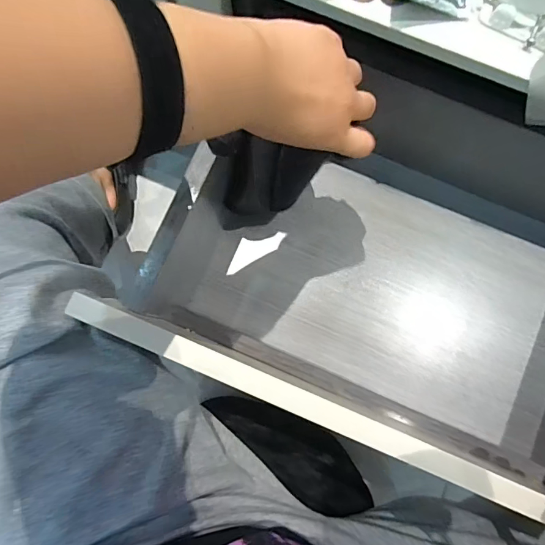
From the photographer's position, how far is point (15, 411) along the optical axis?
295 mm

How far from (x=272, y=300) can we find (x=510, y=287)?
281 mm

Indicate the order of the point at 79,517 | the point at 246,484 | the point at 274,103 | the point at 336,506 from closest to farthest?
the point at 274,103, the point at 79,517, the point at 246,484, the point at 336,506

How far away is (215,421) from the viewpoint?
1.532 ft

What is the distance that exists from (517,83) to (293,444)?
1.406 feet

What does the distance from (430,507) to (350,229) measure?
0.327 metres

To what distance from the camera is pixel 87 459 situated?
0.319 metres

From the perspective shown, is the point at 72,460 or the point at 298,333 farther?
the point at 298,333

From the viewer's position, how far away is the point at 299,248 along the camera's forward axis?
50.1cm

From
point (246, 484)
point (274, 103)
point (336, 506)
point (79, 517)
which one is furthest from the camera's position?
point (336, 506)

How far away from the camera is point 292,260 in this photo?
0.500m

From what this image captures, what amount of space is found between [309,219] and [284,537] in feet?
1.084

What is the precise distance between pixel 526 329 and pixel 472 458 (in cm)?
17.2

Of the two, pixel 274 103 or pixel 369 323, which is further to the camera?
pixel 369 323

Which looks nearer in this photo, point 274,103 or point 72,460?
point 274,103

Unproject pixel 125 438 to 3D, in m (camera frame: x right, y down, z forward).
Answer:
(-0.120, 0.137, 0.342)

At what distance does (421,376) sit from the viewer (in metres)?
0.474

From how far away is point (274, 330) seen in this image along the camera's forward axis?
48.1 centimetres

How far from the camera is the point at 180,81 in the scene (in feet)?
0.617

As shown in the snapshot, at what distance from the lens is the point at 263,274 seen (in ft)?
1.635

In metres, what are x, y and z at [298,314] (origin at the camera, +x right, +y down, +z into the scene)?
(0.031, 0.050, 0.482)

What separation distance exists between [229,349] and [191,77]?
281mm

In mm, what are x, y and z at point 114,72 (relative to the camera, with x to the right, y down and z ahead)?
(-62, -78, 169)
